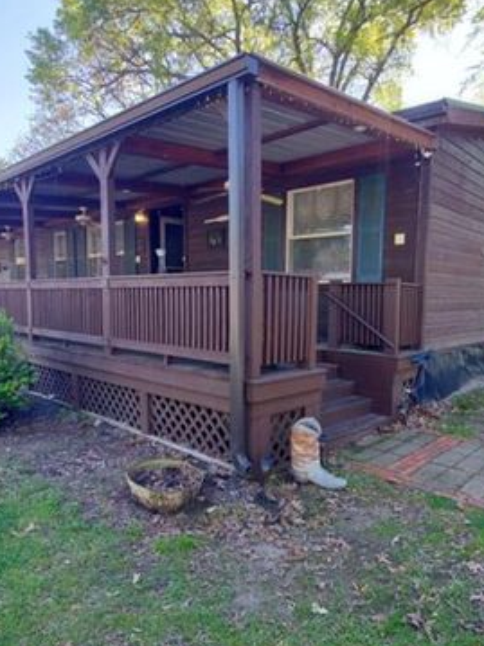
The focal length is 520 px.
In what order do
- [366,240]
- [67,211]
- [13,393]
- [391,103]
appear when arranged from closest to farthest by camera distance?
1. [13,393]
2. [366,240]
3. [67,211]
4. [391,103]

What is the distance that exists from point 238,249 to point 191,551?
2264 millimetres

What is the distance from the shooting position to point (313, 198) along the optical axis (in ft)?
25.8

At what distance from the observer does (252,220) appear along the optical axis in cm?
416

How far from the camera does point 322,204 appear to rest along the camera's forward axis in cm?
775

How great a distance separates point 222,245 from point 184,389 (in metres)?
4.75

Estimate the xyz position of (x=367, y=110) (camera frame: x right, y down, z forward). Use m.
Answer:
(1.23, -2.03, 5.06)

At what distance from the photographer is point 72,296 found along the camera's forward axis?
6.93 meters

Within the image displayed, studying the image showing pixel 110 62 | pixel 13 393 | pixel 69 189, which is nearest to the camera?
pixel 13 393

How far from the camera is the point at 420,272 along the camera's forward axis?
21.4 feet

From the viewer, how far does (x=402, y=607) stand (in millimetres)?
2618

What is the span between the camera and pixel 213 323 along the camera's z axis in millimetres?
4593

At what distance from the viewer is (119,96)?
15919 mm

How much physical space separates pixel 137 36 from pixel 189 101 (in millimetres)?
11530

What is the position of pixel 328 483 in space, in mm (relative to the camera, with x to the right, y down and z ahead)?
(729, 1343, 4193)

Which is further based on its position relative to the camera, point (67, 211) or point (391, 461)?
point (67, 211)

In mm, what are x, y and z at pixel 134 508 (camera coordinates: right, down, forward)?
(-800, 1404, 3879)

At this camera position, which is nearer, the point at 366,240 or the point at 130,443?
the point at 130,443

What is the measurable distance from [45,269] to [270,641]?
13368 millimetres

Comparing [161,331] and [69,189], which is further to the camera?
[69,189]

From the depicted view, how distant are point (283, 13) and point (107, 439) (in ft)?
43.1

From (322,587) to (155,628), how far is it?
939 mm

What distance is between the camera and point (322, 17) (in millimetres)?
14755
